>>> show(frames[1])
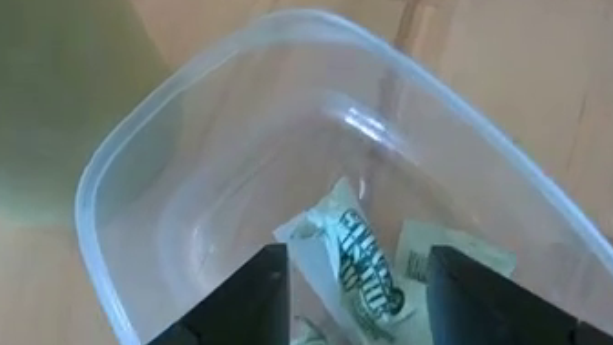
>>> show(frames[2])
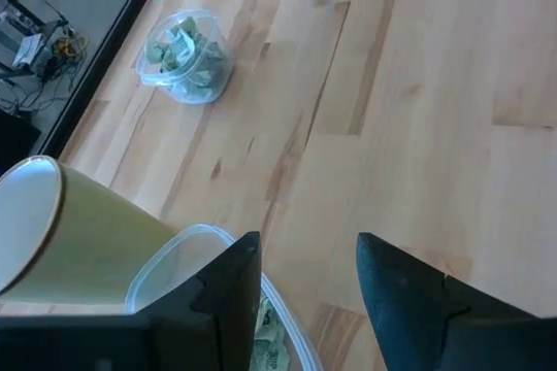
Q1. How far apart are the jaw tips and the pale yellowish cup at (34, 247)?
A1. Close to 6 inches.

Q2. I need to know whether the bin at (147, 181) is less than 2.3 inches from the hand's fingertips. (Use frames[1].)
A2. no

